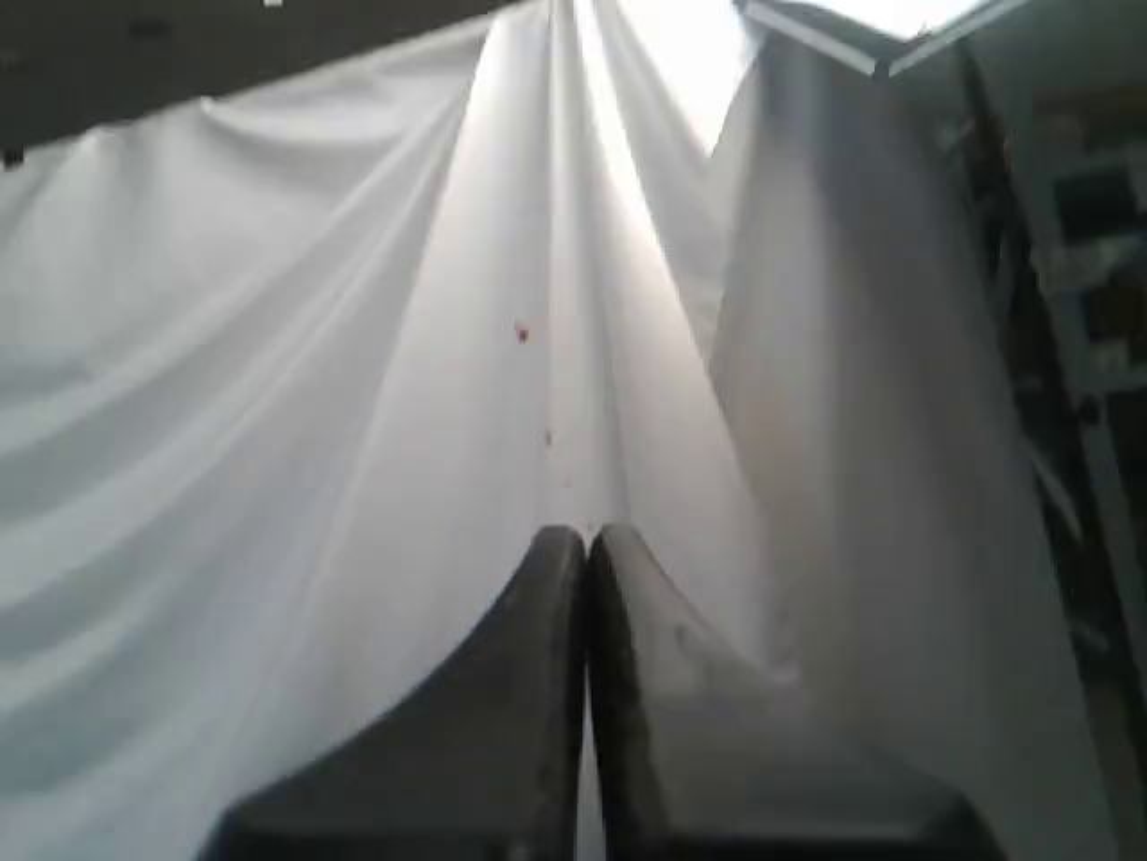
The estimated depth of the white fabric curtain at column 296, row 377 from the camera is 84 centimetres.
